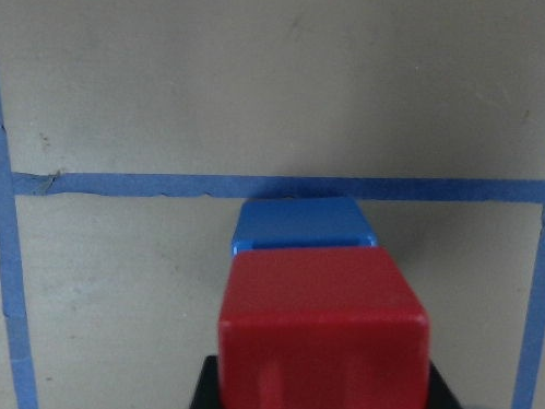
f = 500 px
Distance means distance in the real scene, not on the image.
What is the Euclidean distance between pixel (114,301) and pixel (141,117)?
85 mm
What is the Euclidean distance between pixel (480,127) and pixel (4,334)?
232 mm
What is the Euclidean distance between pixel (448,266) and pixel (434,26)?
103 mm
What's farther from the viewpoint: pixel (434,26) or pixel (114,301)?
Pixel (114,301)
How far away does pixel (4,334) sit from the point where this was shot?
237 mm
